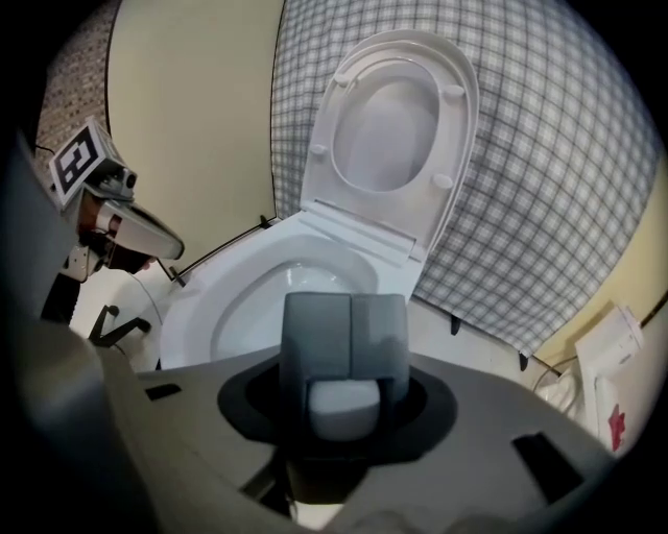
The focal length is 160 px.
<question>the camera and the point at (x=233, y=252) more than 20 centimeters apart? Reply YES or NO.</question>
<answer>YES</answer>
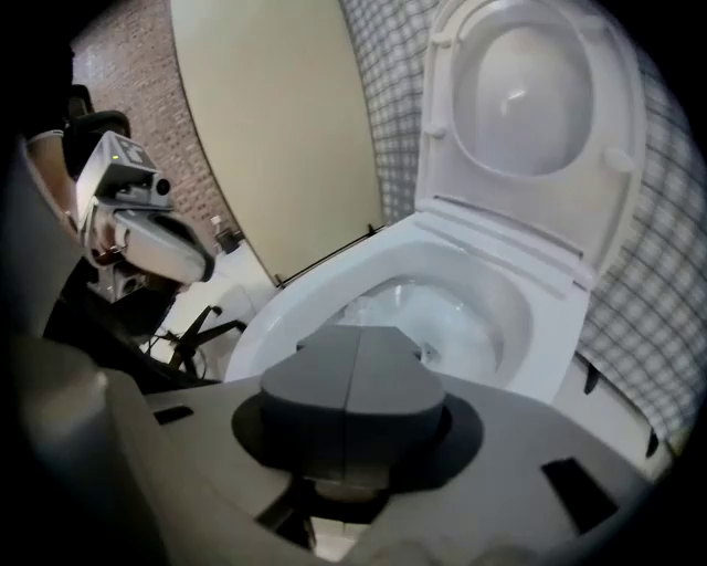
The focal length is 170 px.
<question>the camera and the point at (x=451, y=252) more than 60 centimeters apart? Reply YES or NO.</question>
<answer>NO</answer>
